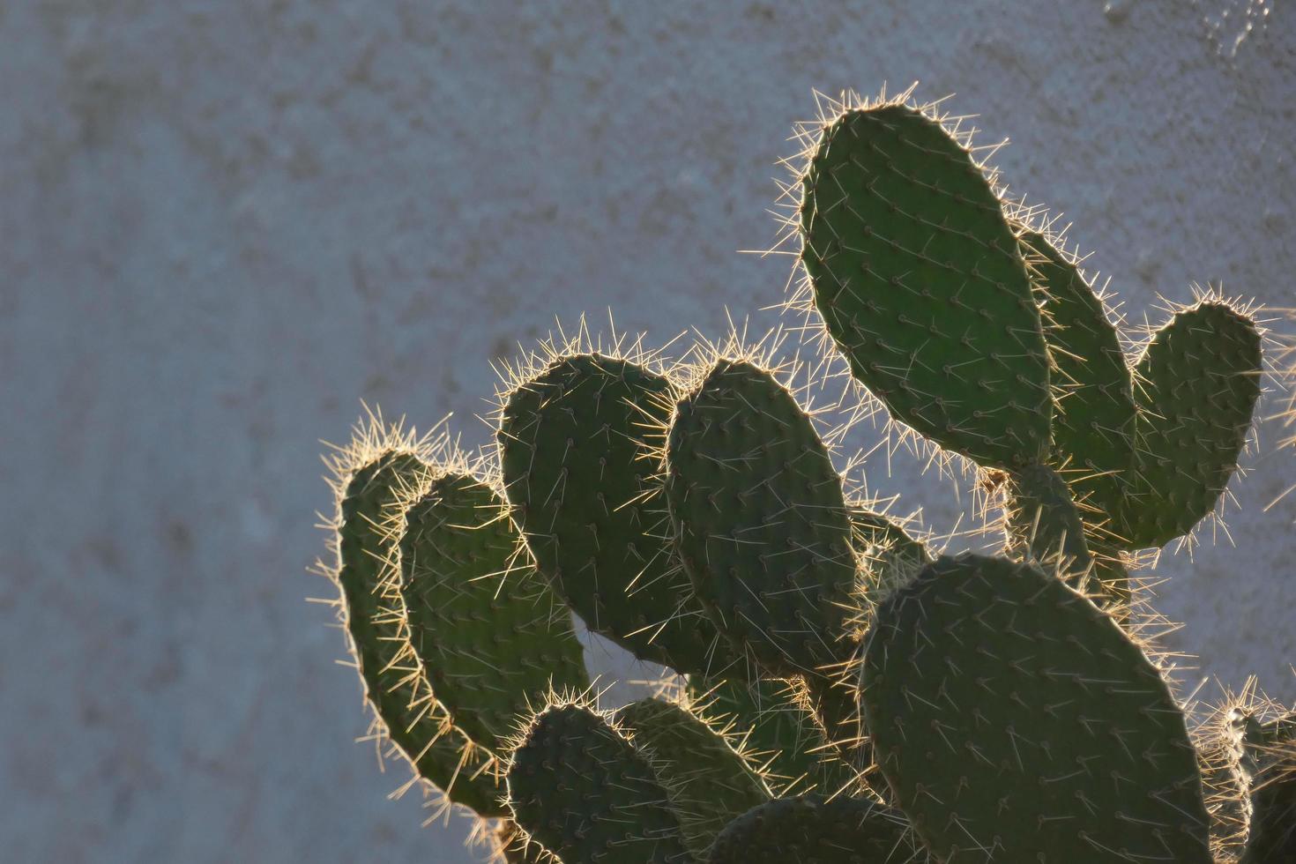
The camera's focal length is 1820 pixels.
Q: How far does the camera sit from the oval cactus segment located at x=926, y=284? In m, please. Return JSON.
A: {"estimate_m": 1.127}
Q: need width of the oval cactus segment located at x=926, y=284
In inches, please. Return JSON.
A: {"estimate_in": 5.0}
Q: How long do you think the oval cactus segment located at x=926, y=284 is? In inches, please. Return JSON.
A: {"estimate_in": 9.4}
